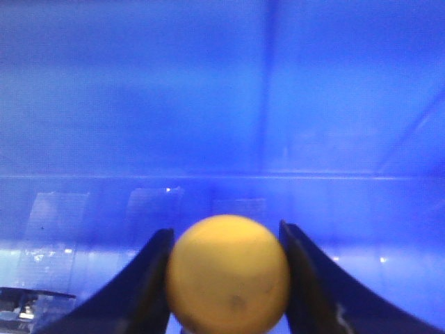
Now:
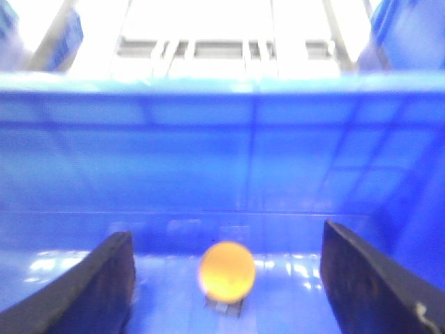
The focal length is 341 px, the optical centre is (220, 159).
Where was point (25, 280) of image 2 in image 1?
out of view
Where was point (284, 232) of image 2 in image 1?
[326, 208]
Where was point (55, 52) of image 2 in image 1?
out of view
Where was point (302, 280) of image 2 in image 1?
hidden
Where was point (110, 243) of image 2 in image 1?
on the gripper
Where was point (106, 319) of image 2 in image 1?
on the gripper
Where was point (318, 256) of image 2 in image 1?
[386, 251]
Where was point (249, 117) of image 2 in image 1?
out of view
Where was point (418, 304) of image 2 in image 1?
on the gripper
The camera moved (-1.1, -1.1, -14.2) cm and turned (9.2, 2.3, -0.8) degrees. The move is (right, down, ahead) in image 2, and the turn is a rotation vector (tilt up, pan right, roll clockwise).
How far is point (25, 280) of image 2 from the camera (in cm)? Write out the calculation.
Same point in image 1: out of view, so can't triangulate
Estimated depth ≈ 30.5 cm
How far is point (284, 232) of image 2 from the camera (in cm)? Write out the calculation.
Same point in image 1: (326, 208)
Lens distortion: small
With the camera's turn undone = (326, 208) rotated by (-9.2, -2.3, 0.8) degrees = (314, 266)
Shift in y = 266 − 232 = 34 px
Pixels from centre = 266 − 159 = 107 px
Depth = (focal length × move down − pixels from centre × move ahead) / shift = (341 × (-1.1) − 107 × (-14.2)) / 34 = (-375.1 − (-1519.4)) / 34 = 1144.3 / 34 = 33.7 cm
